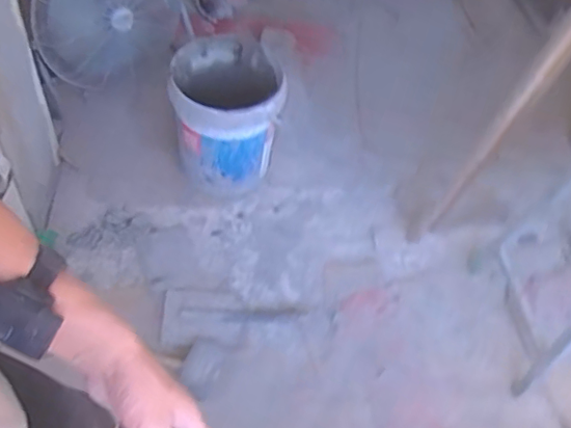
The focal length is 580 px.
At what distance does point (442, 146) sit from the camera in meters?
1.842

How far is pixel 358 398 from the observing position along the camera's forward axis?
141.3 cm

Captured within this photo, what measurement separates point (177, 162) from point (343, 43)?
0.784m

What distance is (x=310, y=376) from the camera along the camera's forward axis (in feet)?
4.692

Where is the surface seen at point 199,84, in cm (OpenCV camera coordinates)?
(-21.8, -32.8, 147.8)

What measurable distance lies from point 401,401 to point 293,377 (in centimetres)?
26.9

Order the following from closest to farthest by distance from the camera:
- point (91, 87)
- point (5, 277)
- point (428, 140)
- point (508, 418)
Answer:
point (5, 277) < point (508, 418) < point (91, 87) < point (428, 140)

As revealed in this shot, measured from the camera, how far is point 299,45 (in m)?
2.007

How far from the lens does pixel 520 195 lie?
1720mm

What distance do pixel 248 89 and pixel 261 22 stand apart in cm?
67.0

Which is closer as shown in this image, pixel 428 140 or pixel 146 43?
pixel 146 43

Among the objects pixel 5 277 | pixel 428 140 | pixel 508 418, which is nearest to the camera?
pixel 5 277

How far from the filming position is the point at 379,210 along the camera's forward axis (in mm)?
1729

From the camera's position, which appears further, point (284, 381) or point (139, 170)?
point (139, 170)

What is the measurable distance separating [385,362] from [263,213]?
1.725 feet

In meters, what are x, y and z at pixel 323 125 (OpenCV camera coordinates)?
(0.123, -0.288, 1.891)

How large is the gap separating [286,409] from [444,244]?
0.660 m

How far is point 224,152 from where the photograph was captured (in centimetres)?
150.9

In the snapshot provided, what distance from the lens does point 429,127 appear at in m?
1.888

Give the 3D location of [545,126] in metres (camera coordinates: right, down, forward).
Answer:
(0.869, -0.293, 1.945)

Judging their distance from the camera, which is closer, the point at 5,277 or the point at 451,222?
the point at 5,277

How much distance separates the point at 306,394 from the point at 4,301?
108.3 cm

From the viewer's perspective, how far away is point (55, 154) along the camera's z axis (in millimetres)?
1574
